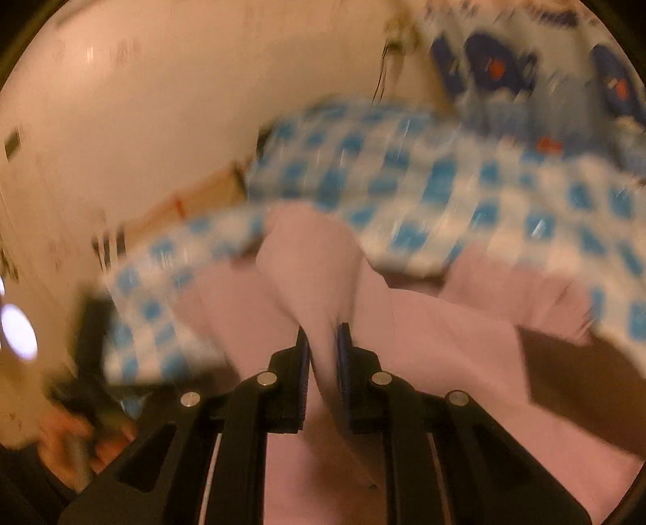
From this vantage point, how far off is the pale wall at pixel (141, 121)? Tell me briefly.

Around 50.3 cm.

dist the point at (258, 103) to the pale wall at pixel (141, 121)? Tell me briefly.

It comes to 39.9 cm.

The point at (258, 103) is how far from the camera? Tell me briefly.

Close to 69.1 cm.

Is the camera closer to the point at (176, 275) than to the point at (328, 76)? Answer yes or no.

Yes

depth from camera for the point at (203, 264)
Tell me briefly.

It's 49.9 cm away.

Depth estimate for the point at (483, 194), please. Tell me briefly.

Estimated at 38.6 cm.

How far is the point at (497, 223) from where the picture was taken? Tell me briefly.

About 35.0 cm from the camera.

